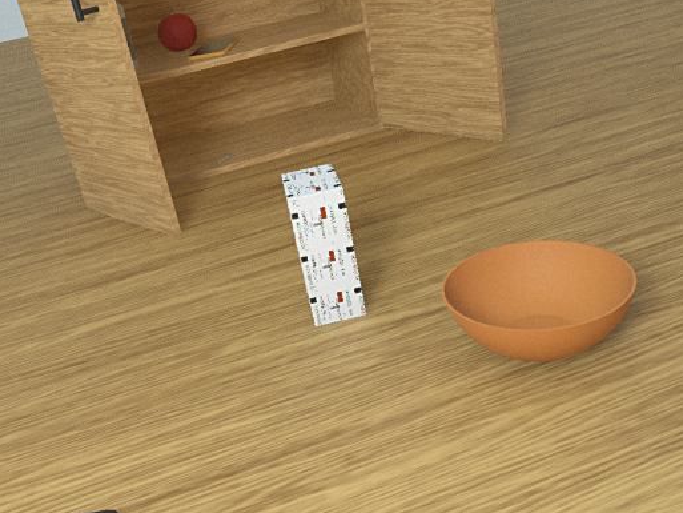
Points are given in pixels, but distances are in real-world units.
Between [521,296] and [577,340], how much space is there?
15.0cm

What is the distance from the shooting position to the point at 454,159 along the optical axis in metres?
1.324

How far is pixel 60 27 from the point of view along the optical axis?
1.197 m

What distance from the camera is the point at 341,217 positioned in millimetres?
847

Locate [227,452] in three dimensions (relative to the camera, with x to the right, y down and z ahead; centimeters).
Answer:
(-10.5, 18.0, 71.7)

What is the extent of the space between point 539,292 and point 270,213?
52.7cm

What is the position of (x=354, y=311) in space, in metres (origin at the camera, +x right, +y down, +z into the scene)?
(0.015, 0.063, 0.895)

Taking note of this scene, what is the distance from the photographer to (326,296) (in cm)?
88.2

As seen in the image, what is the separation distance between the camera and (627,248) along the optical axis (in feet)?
3.070

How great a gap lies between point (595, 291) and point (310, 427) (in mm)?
325

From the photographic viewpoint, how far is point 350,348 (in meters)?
0.842

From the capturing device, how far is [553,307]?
0.833 metres

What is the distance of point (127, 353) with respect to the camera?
0.916 m

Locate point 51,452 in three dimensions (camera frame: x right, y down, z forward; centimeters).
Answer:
(-28.6, 19.3, 76.4)

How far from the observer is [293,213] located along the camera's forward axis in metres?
0.837
